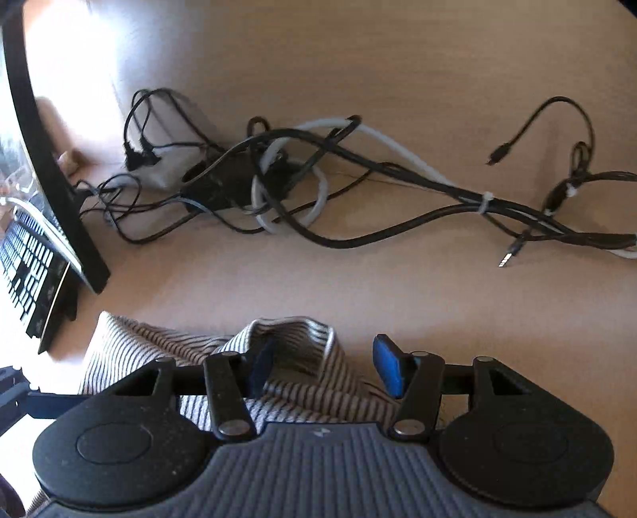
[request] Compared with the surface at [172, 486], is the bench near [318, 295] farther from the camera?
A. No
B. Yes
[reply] B. Yes
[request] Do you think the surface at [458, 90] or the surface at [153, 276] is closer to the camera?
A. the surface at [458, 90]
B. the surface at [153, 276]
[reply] A. the surface at [458, 90]
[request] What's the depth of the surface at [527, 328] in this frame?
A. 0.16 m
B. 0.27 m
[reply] A. 0.16 m
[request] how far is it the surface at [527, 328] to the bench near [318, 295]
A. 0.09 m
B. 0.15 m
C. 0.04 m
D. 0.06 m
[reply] B. 0.15 m
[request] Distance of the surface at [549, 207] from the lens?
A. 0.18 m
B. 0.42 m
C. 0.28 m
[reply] A. 0.18 m
